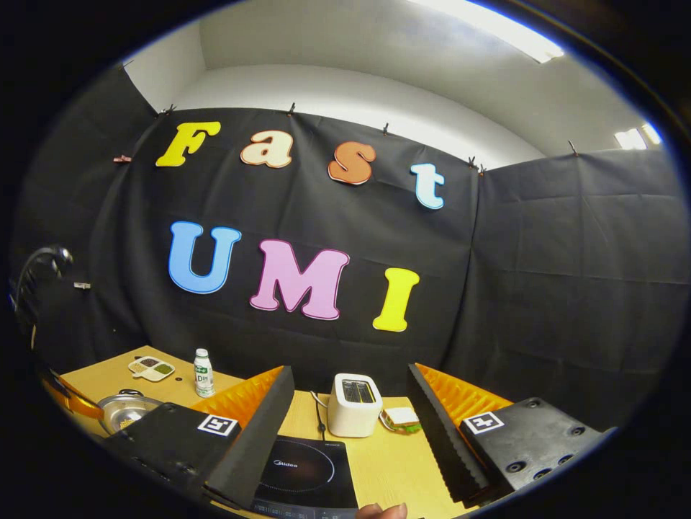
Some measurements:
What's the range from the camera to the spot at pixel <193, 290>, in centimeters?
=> It's about 82.6 cm away.
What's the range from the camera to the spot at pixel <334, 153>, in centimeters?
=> It's about 105.9 cm away.
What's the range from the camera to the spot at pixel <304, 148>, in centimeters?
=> It's about 101.8 cm away.
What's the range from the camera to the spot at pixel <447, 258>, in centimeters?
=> It's about 106.1 cm away.
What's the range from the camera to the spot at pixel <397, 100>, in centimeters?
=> It's about 149.3 cm away.
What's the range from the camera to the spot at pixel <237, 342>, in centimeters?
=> It's about 85.9 cm away.
